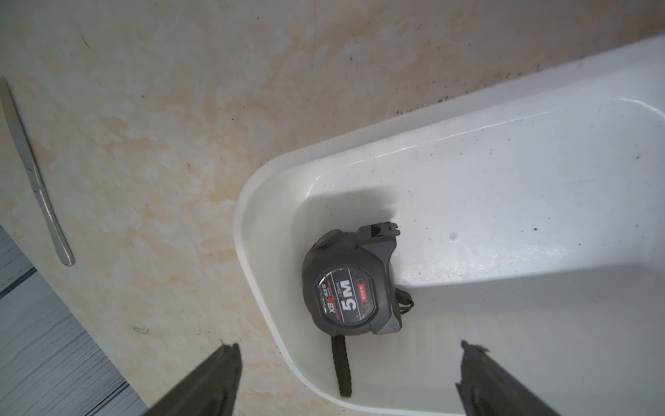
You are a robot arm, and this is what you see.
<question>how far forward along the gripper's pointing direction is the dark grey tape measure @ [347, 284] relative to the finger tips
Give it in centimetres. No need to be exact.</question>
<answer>5 centimetres.</answer>
